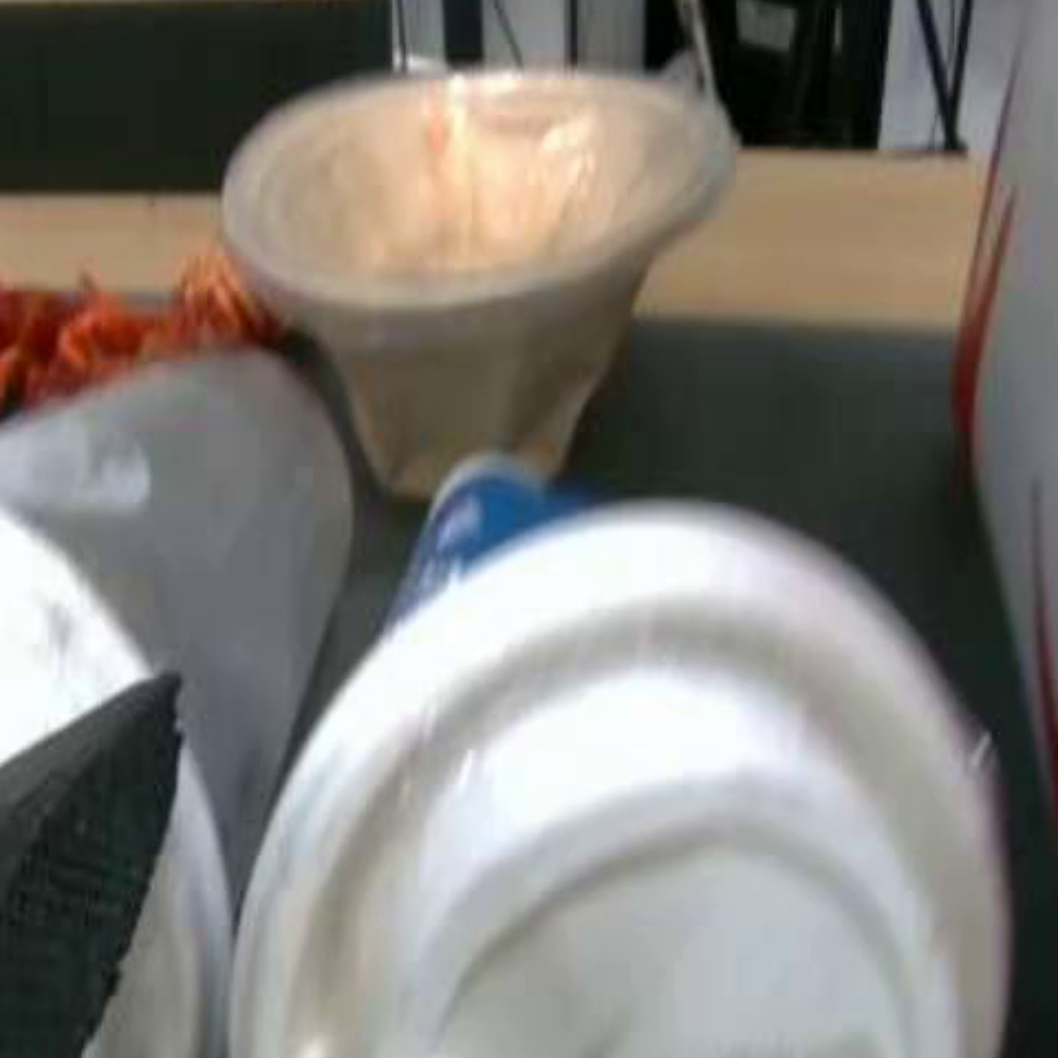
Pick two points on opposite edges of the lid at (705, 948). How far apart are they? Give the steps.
Real size ≈ 9.0 cm
Edge pixels: (239, 948), (1008, 948)
Size in pixels = 1008 − 239 = 769 px
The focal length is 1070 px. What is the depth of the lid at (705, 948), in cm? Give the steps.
Distance from the camera = focal length × real size / size in pixels = 1070 × 9.0 / 769 = 12.5 cm
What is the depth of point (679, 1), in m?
2.188
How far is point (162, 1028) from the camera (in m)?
0.143
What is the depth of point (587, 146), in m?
0.410
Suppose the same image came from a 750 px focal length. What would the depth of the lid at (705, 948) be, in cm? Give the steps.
Distance from the camera = focal length × real size / size in pixels = 750 × 9.0 / 769 = 8.8 cm
